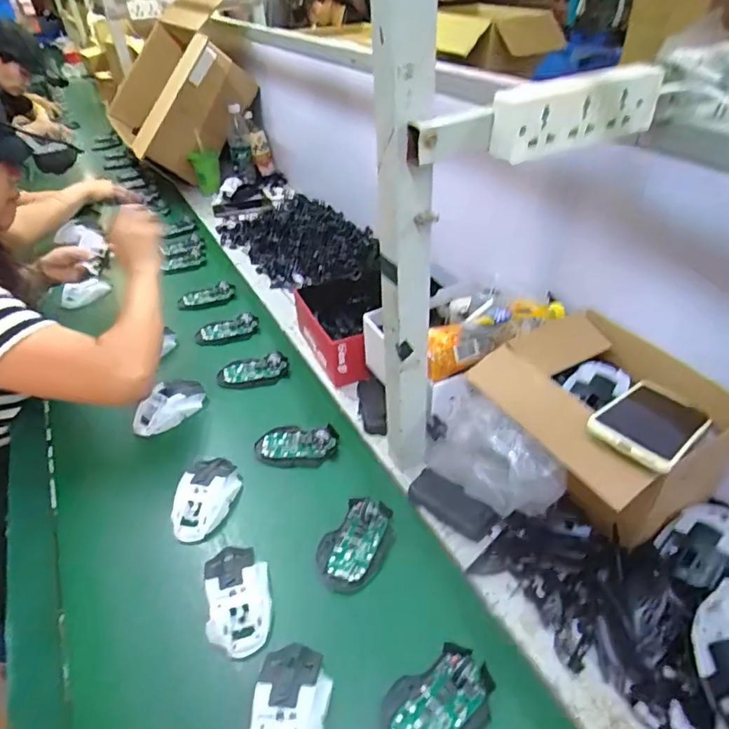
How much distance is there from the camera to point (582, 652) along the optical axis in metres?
0.500

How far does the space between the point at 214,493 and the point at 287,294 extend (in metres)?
0.518

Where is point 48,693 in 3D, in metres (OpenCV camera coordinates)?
(-0.306, 0.319, 0.502)

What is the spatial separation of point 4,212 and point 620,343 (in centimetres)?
88.2

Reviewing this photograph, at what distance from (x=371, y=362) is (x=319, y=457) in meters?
0.161

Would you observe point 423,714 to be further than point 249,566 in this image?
No

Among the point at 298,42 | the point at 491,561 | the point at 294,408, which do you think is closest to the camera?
the point at 491,561

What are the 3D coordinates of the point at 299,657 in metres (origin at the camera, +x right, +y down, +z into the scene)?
(-0.063, 0.284, 0.502)

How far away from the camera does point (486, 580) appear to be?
0.558m

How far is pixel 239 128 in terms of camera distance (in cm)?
145.9

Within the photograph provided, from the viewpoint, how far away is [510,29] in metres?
1.992

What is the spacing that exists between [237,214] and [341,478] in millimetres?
907

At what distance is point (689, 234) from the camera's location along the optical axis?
1.909 ft

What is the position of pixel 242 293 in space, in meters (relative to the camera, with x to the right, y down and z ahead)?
(-0.251, -0.146, 1.064)

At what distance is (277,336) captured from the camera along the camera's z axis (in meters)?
0.940

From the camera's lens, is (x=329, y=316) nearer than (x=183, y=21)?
Yes

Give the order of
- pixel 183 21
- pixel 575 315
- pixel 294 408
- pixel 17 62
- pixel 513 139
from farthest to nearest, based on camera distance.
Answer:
pixel 17 62 → pixel 183 21 → pixel 294 408 → pixel 575 315 → pixel 513 139

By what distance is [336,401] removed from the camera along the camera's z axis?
801 mm

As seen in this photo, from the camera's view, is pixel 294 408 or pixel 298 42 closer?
pixel 294 408

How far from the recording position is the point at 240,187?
1433mm

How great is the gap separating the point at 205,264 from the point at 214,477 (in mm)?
659

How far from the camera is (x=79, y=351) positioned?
0.657 metres

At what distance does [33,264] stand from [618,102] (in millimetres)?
1052
